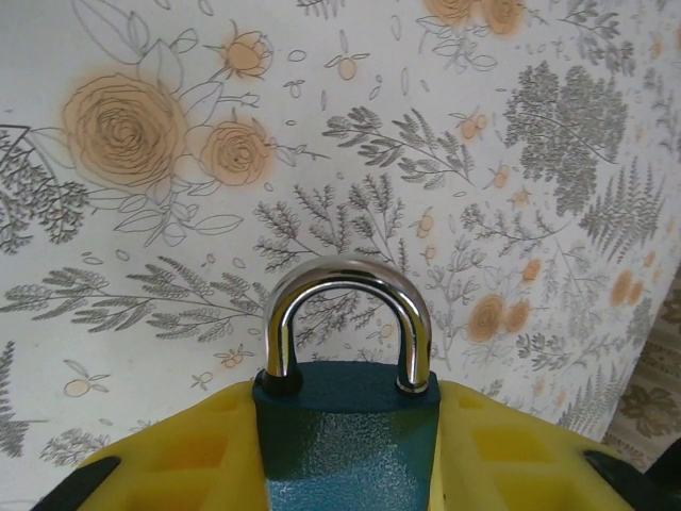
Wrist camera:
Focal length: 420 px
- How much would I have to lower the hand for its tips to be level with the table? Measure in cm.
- The fingertips are 11.1 centimeters off the table.
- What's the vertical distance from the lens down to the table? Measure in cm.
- The lens's height over the table is 17.5 centimeters.
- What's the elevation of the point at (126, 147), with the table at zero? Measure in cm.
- Measured up from the table, the point at (126, 147) is at 0.0 centimeters.
